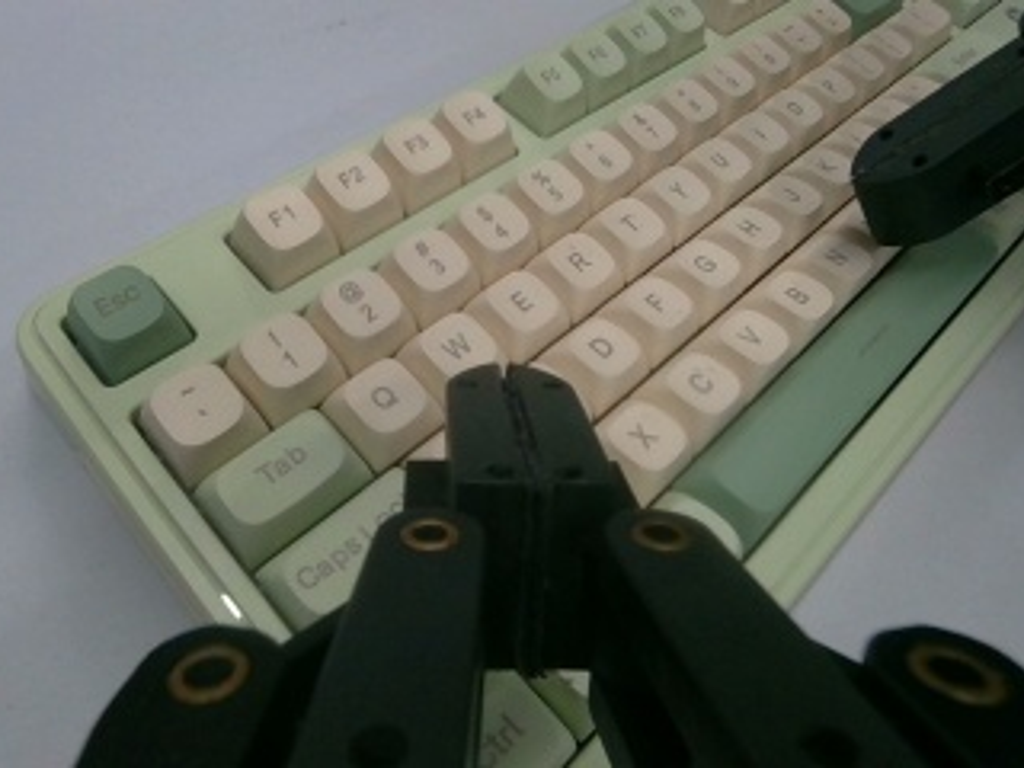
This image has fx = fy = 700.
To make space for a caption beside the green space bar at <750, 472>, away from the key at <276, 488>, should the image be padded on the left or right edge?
right
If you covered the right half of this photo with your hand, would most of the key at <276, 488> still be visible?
yes
